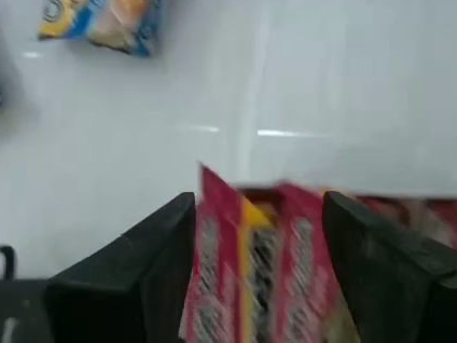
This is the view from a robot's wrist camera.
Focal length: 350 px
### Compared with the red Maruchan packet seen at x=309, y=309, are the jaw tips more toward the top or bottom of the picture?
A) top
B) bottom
A

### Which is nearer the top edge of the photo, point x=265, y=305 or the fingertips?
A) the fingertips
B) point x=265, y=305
A

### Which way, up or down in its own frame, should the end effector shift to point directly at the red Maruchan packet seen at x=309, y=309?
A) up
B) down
B

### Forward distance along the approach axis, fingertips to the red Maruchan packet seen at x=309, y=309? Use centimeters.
1.5 cm

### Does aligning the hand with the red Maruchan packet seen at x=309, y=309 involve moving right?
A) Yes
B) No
A

